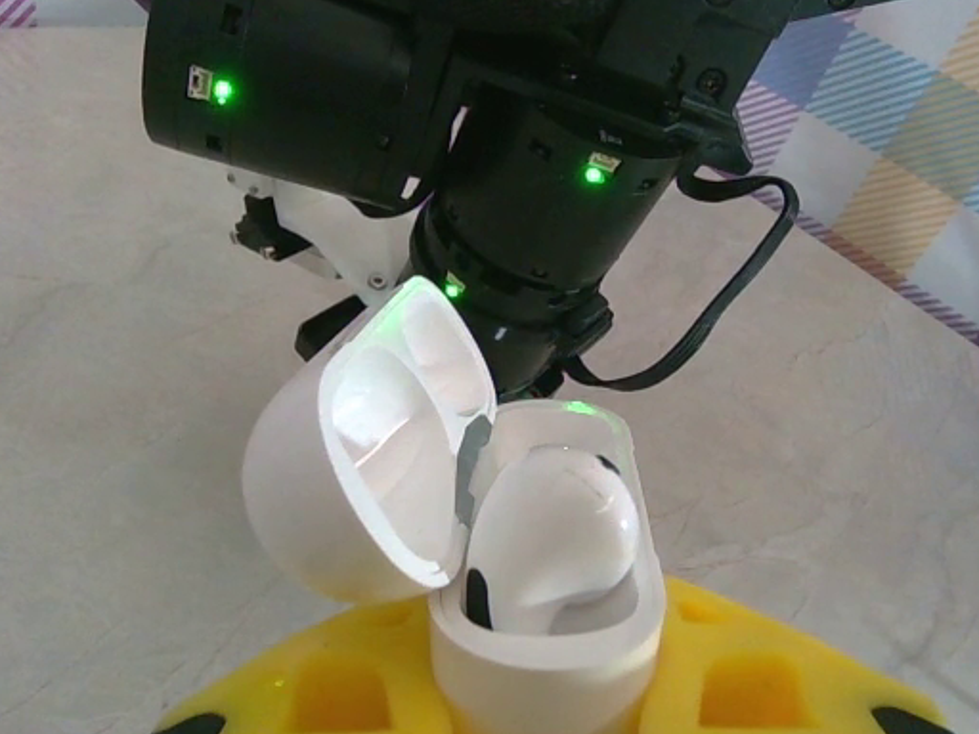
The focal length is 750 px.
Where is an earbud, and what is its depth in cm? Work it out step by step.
Location: (555, 532)
Edge pixels: (473, 531), (636, 554)
Size in the image = √((636 - 473)² + (554 - 531)²) = 165 px
Physical size ≈ 1.4 cm
Distance from the camera = focal length · physical size / size in the image = 750 · 1.4 / 165 = 6.4 cm
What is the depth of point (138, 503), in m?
0.284
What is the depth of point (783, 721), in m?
0.065
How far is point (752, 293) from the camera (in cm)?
58.2
